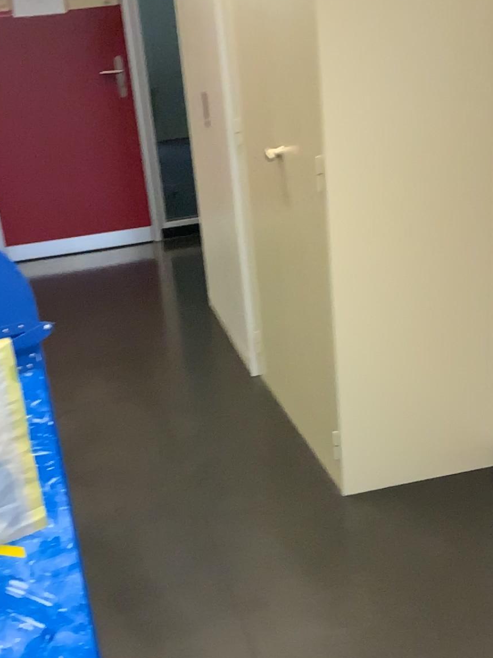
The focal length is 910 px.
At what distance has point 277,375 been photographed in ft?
10.8

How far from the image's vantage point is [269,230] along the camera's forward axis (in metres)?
3.12

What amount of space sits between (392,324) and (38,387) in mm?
1129

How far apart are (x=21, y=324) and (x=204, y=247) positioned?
8.33ft

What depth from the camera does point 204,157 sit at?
3.97 metres

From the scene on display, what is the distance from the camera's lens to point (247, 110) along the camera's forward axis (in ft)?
10.1

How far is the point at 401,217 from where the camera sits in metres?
2.47

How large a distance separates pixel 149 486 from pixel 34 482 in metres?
1.04

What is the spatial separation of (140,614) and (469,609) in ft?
2.64

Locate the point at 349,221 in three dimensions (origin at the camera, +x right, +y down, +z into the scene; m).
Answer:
(0.27, -0.28, 2.42)

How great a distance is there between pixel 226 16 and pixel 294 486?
1.58 metres

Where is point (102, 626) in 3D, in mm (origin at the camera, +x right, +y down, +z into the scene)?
(-356, 737, 2205)

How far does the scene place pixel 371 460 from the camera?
8.81ft

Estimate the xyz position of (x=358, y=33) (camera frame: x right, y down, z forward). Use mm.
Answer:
(274, -721, 2277)

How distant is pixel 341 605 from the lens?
2.20m

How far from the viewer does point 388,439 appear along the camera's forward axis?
2.68 meters

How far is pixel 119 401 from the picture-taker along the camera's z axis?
348cm
